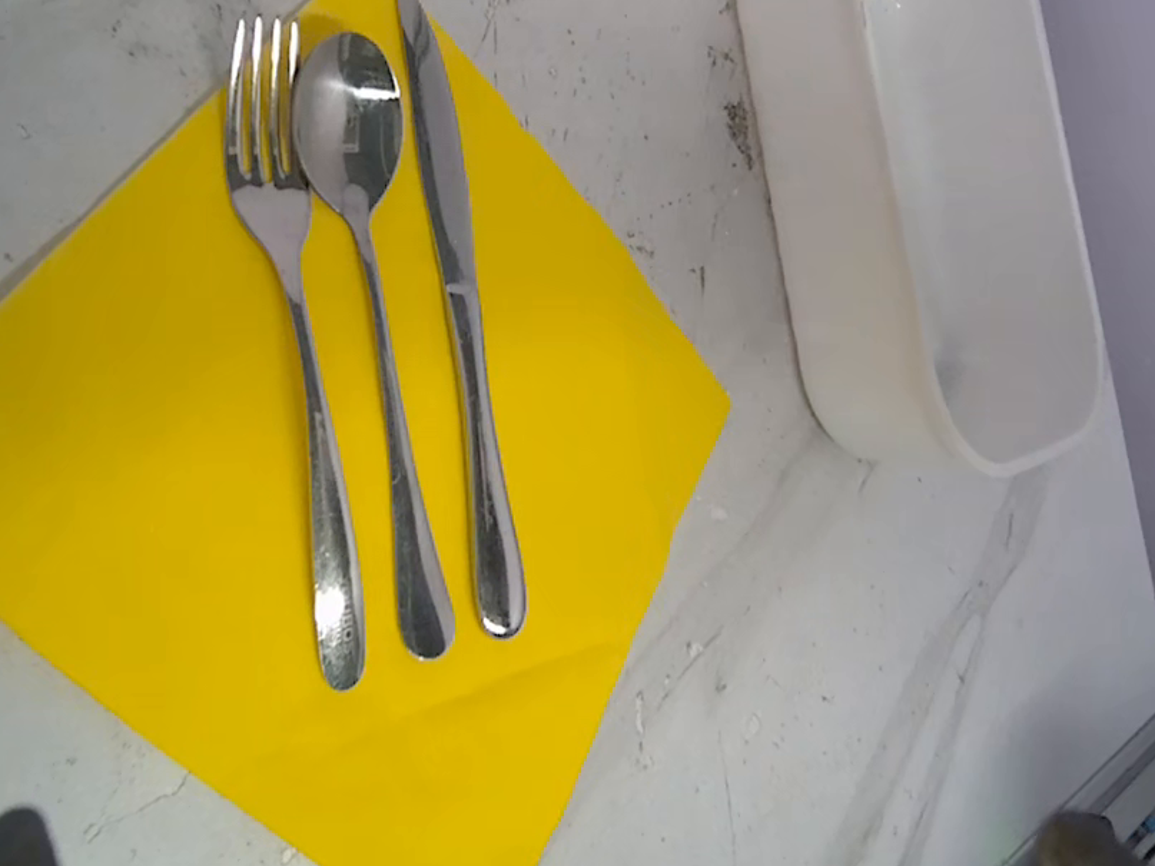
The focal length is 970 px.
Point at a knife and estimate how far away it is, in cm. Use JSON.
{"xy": [440, 143], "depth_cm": 30.1}
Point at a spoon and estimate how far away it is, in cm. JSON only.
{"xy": [344, 96], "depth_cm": 27.5}
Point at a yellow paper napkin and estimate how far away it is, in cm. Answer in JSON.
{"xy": [86, 460], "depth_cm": 22.3}
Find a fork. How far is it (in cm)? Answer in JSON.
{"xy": [268, 185], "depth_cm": 26.3}
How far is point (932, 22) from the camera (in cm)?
49.2
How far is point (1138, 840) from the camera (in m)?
0.542
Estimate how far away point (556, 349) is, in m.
0.320
